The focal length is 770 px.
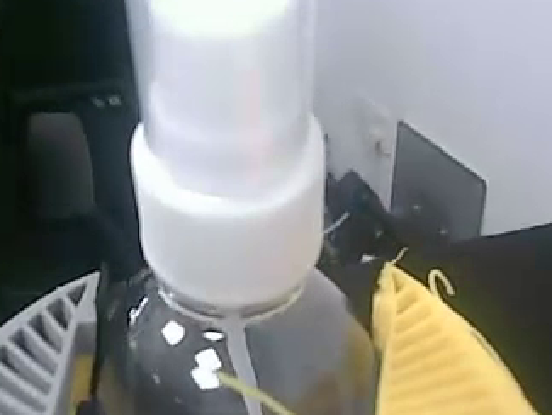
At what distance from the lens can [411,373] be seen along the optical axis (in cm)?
10.5

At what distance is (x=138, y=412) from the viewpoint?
112mm

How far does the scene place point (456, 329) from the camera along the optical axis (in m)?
0.113

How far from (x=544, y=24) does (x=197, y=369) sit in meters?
0.850

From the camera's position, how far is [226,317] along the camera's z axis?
10.6cm

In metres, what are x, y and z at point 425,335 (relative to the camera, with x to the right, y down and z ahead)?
(0.021, 0.018, 0.111)

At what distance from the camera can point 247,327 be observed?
4.16 inches

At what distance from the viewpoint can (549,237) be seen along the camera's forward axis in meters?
0.506

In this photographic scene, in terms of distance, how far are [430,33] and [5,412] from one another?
105.0 cm

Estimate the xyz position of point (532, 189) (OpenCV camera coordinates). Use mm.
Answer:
(309, -23, 967)

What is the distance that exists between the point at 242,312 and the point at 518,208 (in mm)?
953

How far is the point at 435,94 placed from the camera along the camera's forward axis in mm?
1111

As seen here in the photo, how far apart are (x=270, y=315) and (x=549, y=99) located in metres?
0.858

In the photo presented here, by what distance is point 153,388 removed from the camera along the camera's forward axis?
0.360 ft

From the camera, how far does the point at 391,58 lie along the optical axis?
1.197 metres

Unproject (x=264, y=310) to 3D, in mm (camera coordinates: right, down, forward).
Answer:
(-2, 14, 106)
